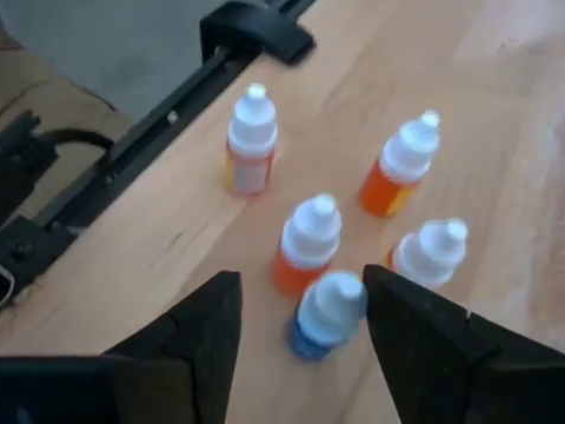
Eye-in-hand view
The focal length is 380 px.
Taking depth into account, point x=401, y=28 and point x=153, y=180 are 18 cm apart.
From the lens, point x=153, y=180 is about 16 cm away.
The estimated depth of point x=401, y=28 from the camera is 24 cm.
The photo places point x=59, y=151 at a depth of 15 cm.
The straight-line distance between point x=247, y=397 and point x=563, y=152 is 19 cm.
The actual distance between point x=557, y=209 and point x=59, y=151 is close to 22 cm.
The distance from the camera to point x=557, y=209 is 18 cm.
